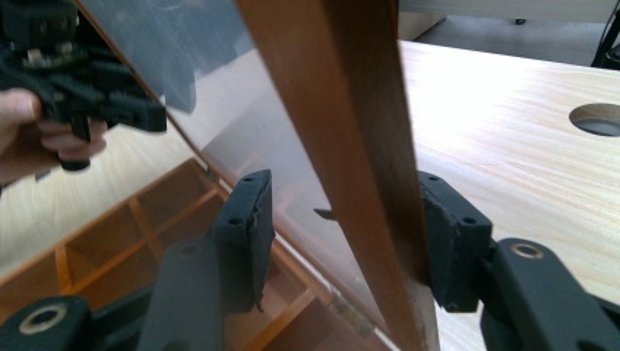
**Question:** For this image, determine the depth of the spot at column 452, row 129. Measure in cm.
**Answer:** 31.8 centimetres.

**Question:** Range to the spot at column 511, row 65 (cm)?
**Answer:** 37.2 centimetres.

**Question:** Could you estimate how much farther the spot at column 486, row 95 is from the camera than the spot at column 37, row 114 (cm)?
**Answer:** 11.4 centimetres.

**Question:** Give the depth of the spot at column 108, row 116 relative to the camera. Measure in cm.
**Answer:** 22.9 centimetres.

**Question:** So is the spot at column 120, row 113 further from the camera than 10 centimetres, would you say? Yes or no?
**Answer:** Yes.

